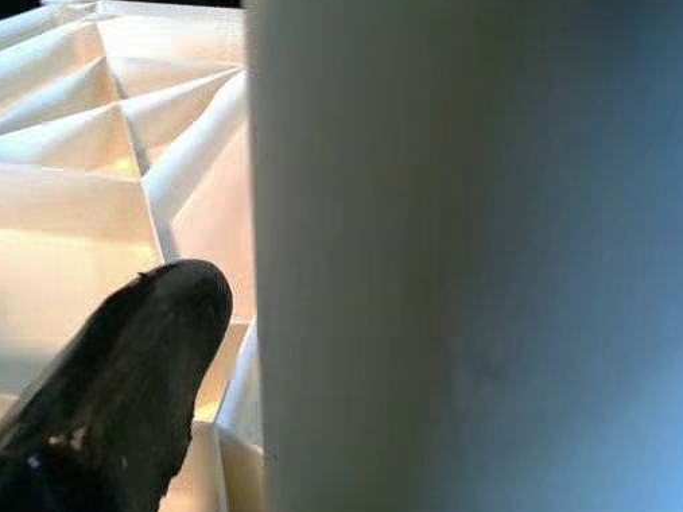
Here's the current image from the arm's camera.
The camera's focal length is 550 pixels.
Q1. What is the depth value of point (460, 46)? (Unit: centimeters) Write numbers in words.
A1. Six centimetres

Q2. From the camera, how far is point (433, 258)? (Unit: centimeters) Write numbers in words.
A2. Six centimetres

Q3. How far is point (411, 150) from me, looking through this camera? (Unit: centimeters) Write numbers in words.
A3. Six centimetres

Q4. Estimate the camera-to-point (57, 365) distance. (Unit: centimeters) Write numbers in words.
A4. Six centimetres

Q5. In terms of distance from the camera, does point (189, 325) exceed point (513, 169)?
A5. Yes

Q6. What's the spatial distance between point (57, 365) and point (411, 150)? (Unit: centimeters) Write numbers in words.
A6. Five centimetres

